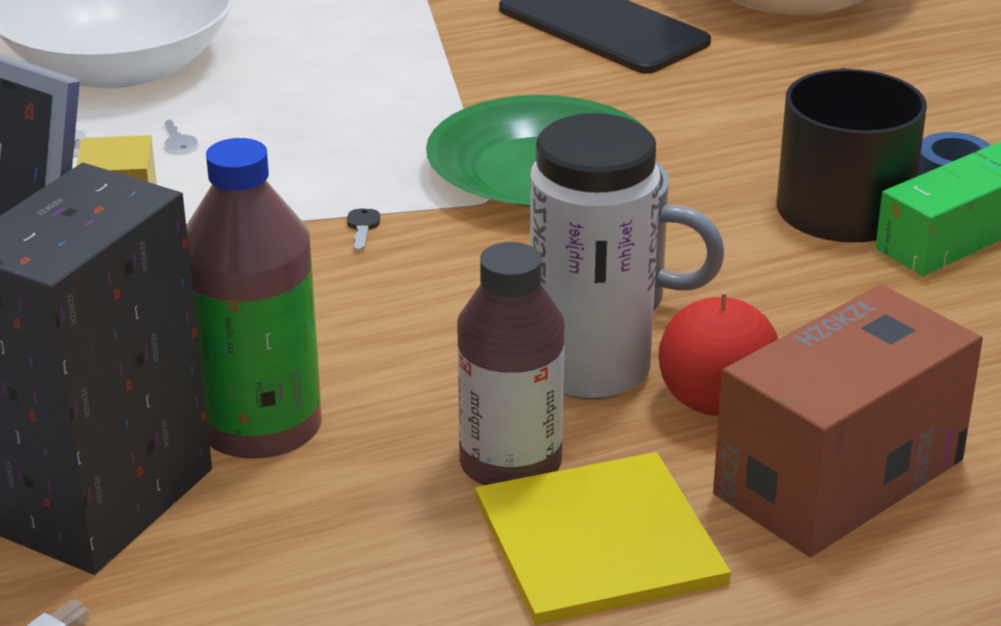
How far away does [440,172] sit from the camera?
1.224 metres

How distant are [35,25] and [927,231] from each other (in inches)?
26.04

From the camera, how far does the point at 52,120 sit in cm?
92.2

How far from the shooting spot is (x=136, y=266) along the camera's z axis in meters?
0.895

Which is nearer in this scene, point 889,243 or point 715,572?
point 715,572

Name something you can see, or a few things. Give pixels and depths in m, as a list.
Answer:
- bowl (111, 35): 1.425 m
- bottle (510, 370): 0.948 m

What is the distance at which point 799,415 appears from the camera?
91.1 centimetres

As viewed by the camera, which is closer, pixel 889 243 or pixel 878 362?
pixel 878 362

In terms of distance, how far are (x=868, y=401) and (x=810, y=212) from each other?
289 mm

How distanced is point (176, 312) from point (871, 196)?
0.453 metres

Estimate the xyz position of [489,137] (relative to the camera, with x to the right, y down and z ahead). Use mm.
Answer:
(-7, -116, 1286)

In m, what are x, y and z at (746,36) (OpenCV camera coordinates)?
(0.181, -0.204, 1.434)

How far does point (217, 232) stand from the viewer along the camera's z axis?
95.0 centimetres

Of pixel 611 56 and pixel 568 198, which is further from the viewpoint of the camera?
pixel 611 56

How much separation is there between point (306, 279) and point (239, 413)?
0.079 meters

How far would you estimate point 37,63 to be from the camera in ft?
4.354

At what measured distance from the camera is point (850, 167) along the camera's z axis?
3.811 feet

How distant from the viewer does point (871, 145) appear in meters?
1.153
